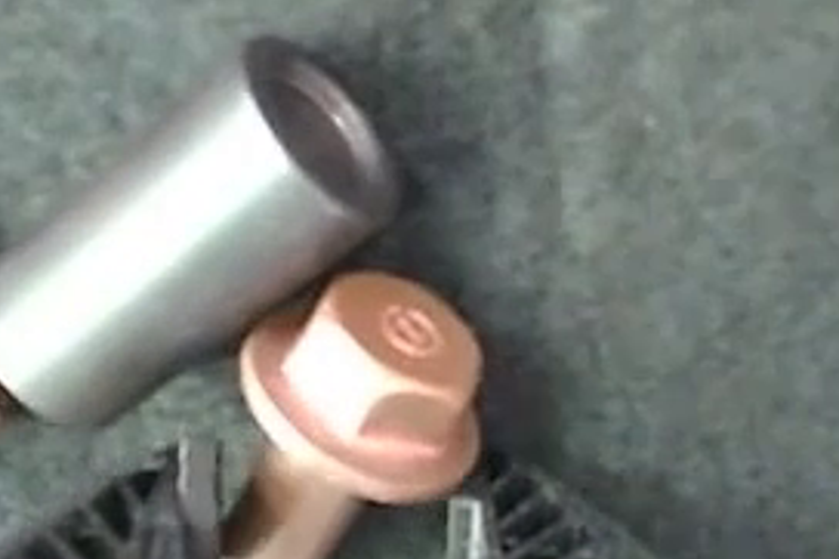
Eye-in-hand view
- Does the width of the short grey metal sleeve located at (223,211) fall short of 0.03 meters?
- Yes.
- Which way should someone move the short grey metal sleeve located at (223,211) so it appears centred left-to-right in the photo, with the camera unchanged?
- Right.
